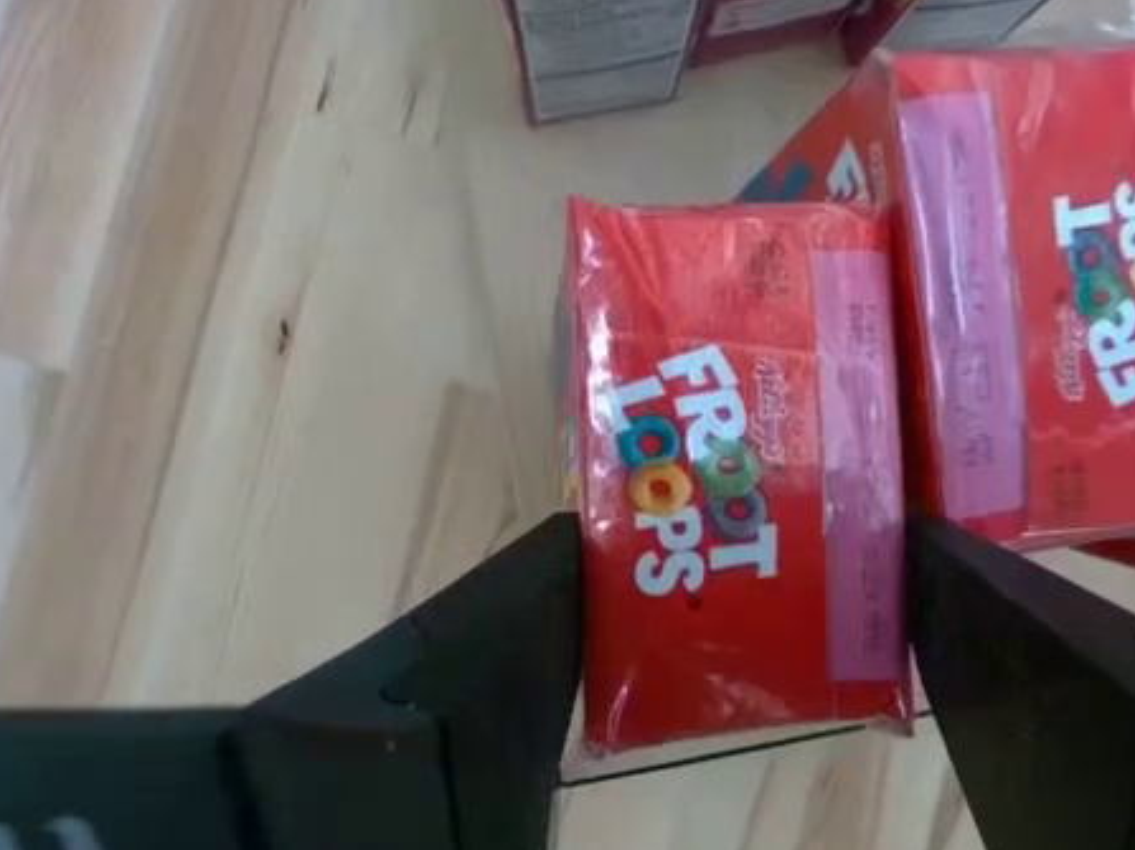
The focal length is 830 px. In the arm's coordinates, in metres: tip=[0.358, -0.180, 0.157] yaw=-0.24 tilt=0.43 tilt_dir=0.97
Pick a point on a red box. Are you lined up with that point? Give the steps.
Red box: pixel (732, 417)
Going straight down, the gripper lands at: (745, 549)
Error right in the image ≈ -0.005 m
Error up in the image ≈ 0.017 m
Image right, in the arm's axes = (cos(yaw), sin(yaw)) = (cos(-0.24), sin(-0.24)) = (0.971, -0.238)
Image up, in the arm's axes = (-sin(yaw), cos(yaw)) = (0.238, 0.971)
Move = error right × image right + error up × image up = -0.005 × (0.971, -0.238) + 0.017 × (0.238, 0.971) = (-0.001, 0.018) m
New position = tip + move = (0.358, -0.180) + (-0.001, 0.018) = (0.357, -0.162) m
Distance to move = √((-0.001)² + 0.018²) = 0.018 m
Lined up (within 0.02 m)? 0.018 < 0.02, so yes
